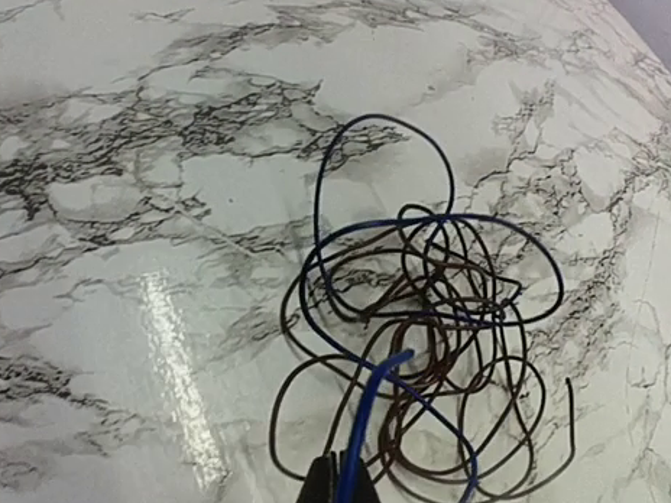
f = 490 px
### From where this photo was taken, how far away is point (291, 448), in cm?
16.5 cm, roughly.

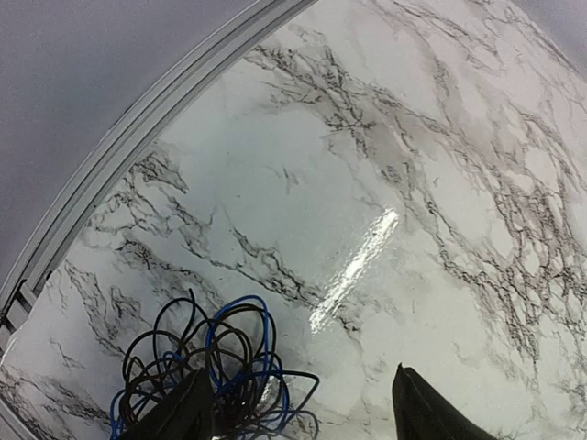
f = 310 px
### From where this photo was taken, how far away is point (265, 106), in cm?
20.4 cm, roughly.

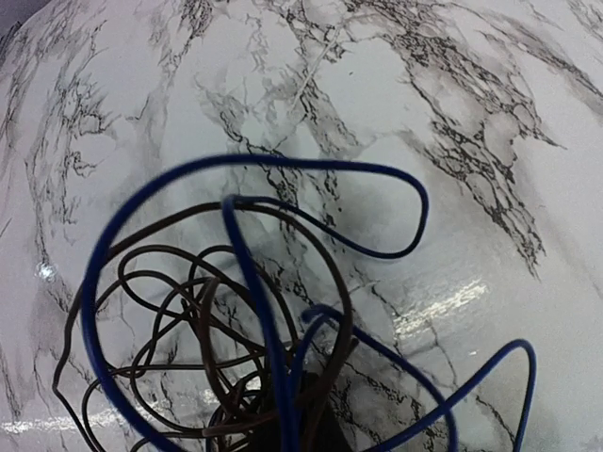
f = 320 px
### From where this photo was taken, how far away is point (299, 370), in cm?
9.3 cm, roughly.

